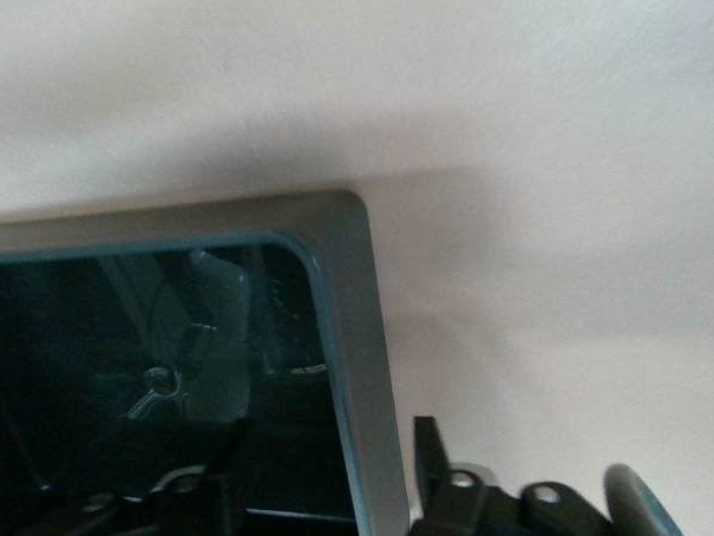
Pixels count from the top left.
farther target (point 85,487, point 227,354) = Point 85,487.
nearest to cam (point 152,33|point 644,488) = Point 644,488.
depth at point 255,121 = 22.3 centimetres.
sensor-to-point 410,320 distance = 24.2 centimetres.
